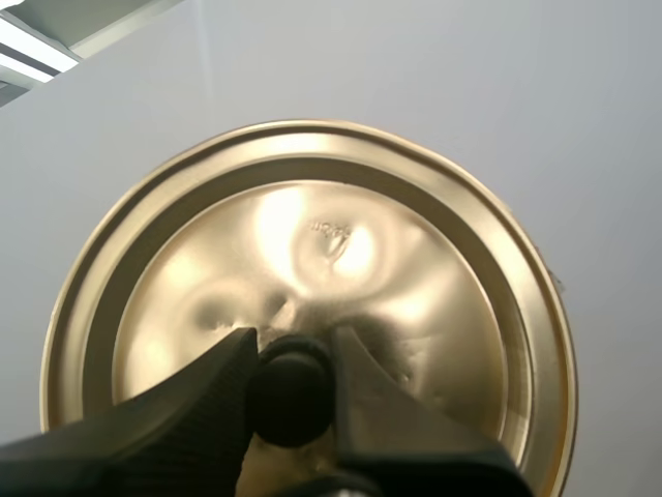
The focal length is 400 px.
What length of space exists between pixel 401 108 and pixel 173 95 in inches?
6.84

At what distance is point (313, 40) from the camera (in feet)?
1.011

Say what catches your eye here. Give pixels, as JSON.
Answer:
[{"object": "lid", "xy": [311, 250]}]

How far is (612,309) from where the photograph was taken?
11.68 inches

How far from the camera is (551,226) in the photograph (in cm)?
29.5

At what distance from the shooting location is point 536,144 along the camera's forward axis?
0.980ft

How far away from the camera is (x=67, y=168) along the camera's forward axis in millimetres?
299

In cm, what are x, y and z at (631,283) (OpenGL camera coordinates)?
(21.7, -2.7, -29.5)

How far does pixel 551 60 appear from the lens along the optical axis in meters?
0.304

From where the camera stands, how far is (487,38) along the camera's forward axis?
0.307m

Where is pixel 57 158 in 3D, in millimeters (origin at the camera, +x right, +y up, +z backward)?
(-212, 67, -300)

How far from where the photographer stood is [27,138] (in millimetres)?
303

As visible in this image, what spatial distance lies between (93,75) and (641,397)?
488 mm

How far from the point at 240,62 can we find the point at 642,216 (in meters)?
0.324

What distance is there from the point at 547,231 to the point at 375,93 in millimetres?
164
